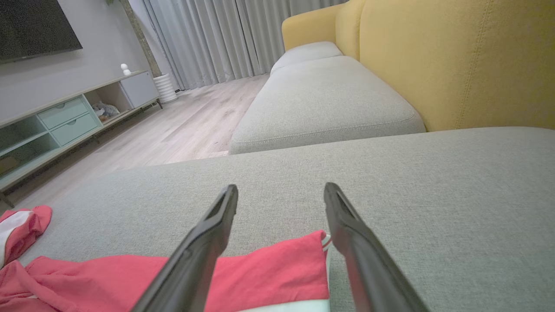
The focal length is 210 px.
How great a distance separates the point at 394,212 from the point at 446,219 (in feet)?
0.166

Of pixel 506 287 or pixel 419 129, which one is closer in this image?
pixel 506 287

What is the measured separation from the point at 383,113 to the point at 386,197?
391mm

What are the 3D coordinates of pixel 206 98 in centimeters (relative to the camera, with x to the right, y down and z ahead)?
(-98.1, -103.1, 291.3)

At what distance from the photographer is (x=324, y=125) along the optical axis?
1.933 feet

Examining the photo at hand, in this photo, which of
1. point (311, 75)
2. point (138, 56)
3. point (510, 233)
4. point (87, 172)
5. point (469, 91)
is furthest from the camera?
point (138, 56)

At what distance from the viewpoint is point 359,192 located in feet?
0.931

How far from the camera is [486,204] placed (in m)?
0.232

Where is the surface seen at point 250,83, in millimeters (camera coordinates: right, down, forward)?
(-393, -1311, 3088)

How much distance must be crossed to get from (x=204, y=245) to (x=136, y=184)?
1.542 feet

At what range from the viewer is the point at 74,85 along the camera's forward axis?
2174mm

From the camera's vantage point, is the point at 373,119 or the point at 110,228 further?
the point at 373,119

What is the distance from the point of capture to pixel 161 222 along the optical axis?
0.318 metres

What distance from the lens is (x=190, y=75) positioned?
3.727 meters

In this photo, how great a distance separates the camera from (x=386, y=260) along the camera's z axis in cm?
6.6

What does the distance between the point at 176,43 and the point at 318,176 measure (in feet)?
13.692

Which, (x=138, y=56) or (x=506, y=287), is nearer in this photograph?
(x=506, y=287)

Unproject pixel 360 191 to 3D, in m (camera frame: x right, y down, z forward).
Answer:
(0.110, 0.024, 0.285)

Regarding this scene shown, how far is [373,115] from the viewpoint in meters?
0.573

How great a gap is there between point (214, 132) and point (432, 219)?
1.692m

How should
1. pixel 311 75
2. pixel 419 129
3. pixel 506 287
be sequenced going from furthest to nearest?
pixel 311 75 > pixel 419 129 > pixel 506 287

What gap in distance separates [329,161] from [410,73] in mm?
523

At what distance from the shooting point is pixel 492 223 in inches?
8.37
